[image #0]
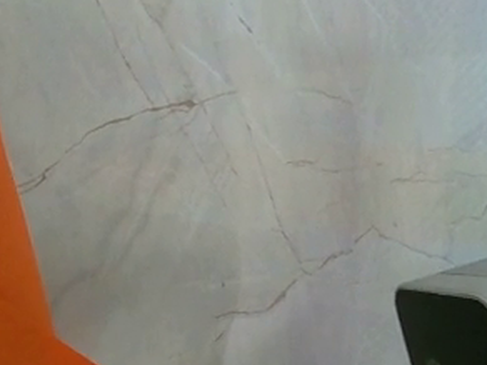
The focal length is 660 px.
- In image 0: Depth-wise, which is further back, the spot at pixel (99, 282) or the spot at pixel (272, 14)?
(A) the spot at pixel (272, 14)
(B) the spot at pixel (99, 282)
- A
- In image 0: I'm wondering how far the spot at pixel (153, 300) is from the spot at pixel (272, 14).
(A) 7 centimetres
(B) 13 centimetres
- A
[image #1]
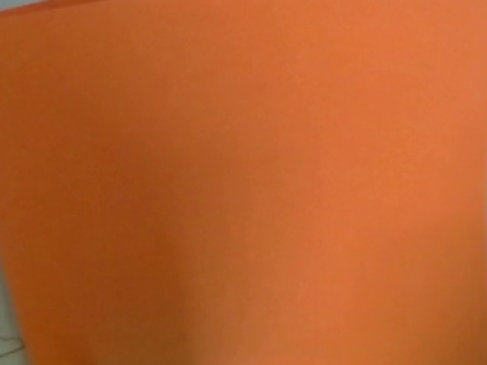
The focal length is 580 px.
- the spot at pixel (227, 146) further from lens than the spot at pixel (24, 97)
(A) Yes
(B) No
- A
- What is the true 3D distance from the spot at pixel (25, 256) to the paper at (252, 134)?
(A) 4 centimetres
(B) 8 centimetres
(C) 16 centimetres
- A
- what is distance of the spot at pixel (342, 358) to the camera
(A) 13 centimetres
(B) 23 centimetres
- A
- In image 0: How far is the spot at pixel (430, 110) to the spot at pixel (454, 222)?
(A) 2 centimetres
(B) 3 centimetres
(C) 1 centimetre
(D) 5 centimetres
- D
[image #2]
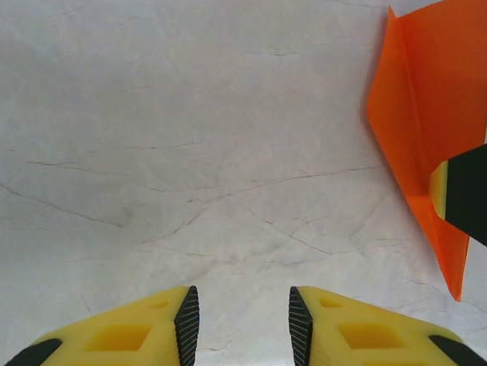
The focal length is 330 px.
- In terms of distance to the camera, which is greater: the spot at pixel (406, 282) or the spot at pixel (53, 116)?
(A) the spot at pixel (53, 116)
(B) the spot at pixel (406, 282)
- B
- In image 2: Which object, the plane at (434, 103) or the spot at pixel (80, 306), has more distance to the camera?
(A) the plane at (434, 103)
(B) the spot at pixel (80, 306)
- A
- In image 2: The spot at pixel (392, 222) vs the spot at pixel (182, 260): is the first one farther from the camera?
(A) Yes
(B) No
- A
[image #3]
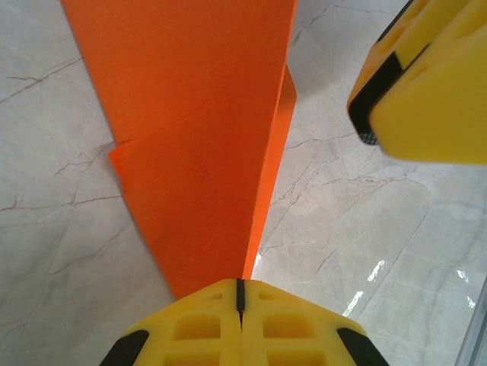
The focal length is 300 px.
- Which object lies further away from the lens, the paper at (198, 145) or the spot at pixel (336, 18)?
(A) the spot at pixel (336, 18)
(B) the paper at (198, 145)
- A
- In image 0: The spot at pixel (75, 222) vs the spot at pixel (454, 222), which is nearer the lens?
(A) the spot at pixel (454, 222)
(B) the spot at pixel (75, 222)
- B
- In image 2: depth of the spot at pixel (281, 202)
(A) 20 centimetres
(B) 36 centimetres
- A
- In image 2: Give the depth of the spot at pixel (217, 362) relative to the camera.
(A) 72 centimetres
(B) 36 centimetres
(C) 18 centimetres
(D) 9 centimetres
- C
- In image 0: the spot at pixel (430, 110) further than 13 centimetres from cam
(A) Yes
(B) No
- A
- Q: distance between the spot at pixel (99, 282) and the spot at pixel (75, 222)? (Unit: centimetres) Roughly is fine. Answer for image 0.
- 1 centimetre.
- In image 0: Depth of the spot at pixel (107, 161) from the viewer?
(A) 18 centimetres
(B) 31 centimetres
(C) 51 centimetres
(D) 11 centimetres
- D
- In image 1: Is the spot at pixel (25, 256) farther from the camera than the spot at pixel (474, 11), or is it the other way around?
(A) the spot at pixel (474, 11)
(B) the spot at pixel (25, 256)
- A
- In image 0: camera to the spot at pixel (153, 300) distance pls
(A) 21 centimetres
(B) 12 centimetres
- B
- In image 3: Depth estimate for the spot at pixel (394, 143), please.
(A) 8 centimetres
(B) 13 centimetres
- A
